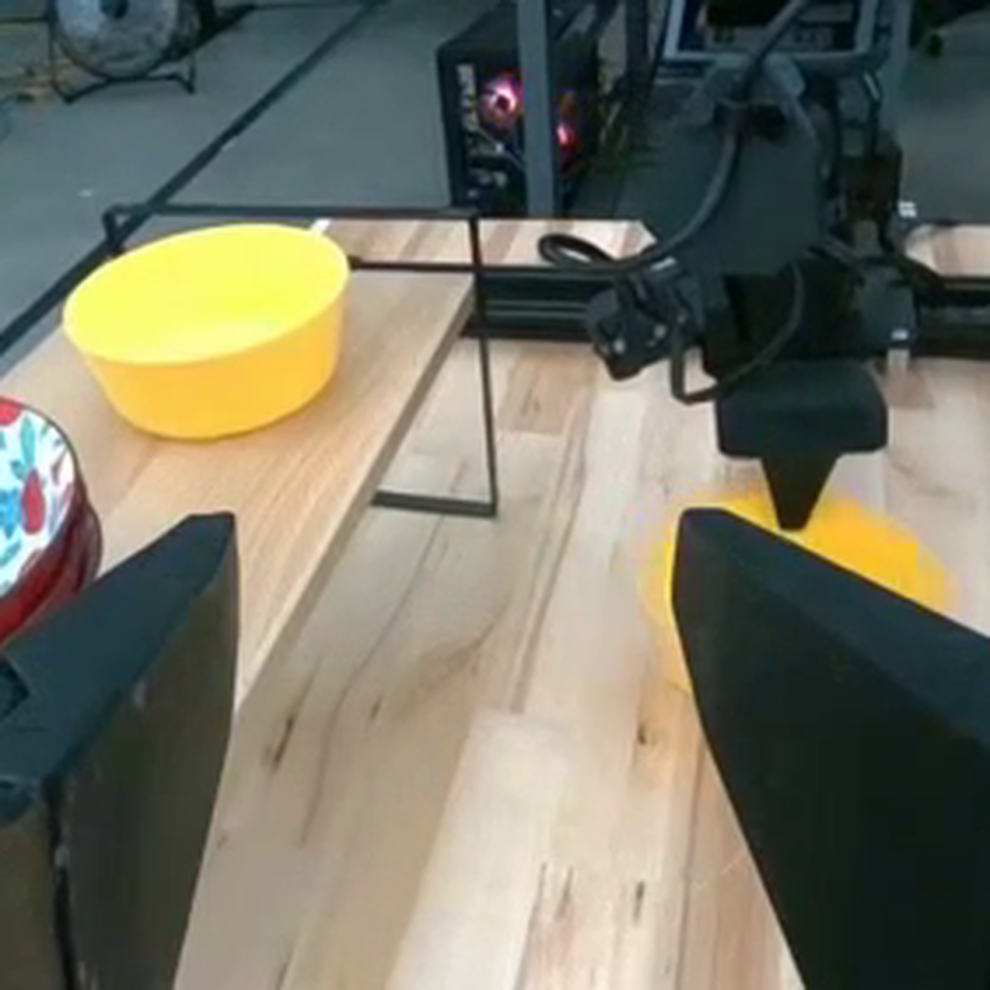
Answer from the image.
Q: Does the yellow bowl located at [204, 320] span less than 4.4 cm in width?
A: No.
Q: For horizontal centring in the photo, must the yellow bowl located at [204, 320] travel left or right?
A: right
